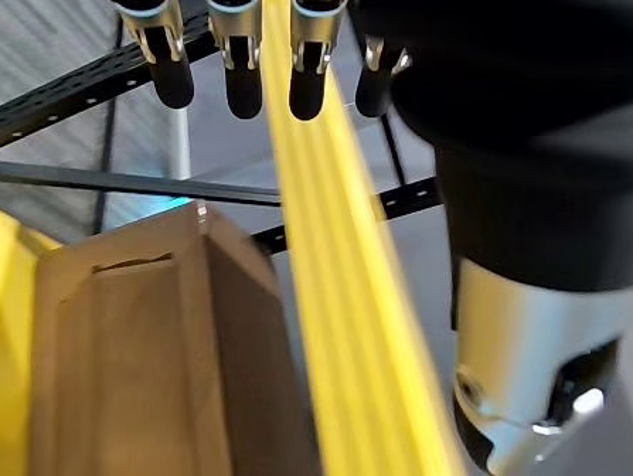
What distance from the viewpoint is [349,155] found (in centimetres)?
31.6

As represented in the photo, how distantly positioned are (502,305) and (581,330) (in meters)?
0.014

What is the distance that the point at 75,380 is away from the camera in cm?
48.8

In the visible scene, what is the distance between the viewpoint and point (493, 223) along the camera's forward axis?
7.1 cm

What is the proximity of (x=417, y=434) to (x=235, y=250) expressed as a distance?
41.4 centimetres

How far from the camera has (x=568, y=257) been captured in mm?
70

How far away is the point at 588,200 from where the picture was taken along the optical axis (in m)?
0.061

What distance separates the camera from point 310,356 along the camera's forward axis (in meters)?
0.260

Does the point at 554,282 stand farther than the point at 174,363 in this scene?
No

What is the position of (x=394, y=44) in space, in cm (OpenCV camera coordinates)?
(1.1, -2.8, 6.1)

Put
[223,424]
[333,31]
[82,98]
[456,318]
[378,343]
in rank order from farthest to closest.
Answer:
[82,98]
[223,424]
[378,343]
[333,31]
[456,318]

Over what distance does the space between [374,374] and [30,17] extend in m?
1.212

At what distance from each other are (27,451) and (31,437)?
1.4cm

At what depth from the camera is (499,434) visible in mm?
122

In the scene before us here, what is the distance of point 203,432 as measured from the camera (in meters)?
0.425

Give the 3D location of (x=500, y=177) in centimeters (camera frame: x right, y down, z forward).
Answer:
(2.7, -0.9, 6.3)

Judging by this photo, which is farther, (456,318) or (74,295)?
(74,295)
